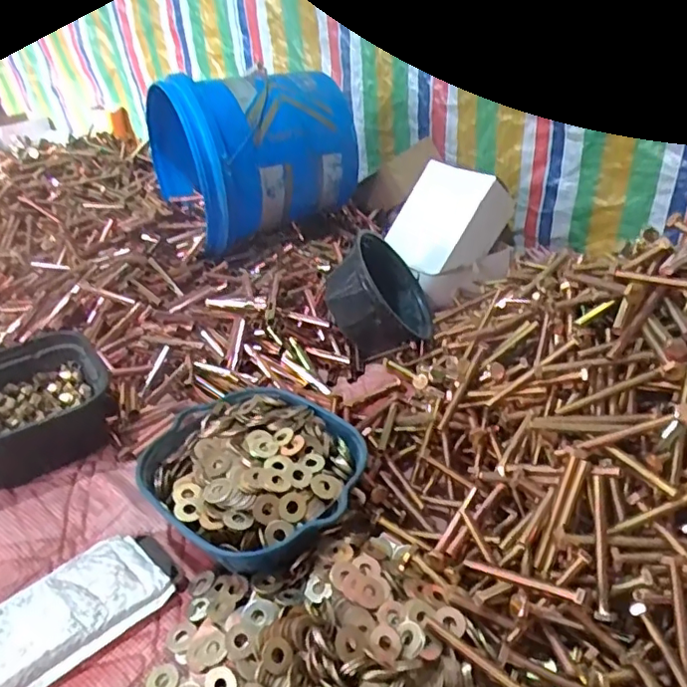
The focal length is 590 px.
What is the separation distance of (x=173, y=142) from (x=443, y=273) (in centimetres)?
54.6

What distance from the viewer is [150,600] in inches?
19.44

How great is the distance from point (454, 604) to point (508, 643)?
0.155ft

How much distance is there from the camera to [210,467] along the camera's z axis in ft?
1.757

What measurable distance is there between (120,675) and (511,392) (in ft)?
1.327

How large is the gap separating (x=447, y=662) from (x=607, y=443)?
21.7 centimetres

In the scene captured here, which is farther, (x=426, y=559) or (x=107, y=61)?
(x=107, y=61)

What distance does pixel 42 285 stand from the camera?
0.950 meters

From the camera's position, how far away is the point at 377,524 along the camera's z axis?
0.549m

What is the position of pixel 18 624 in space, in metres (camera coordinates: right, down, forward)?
(-0.258, 0.223, 0.471)

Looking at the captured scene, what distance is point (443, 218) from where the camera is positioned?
2.921 ft

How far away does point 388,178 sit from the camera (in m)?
1.101

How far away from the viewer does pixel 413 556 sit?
1.684ft

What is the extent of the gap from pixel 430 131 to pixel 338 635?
3.031ft

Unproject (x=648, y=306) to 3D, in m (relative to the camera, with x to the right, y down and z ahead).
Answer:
(0.278, -0.034, 0.542)

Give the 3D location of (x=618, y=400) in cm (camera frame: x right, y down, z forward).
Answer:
(24.7, 5.1, 53.3)

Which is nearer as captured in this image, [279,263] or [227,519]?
[227,519]

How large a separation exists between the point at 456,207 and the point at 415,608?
590mm

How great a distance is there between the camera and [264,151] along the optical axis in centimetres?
89.1

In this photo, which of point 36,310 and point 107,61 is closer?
point 36,310

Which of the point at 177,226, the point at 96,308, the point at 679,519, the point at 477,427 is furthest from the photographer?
the point at 177,226

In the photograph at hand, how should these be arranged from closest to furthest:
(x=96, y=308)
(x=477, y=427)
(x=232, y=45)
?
(x=477, y=427), (x=96, y=308), (x=232, y=45)

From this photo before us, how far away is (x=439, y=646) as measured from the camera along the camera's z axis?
0.448 metres
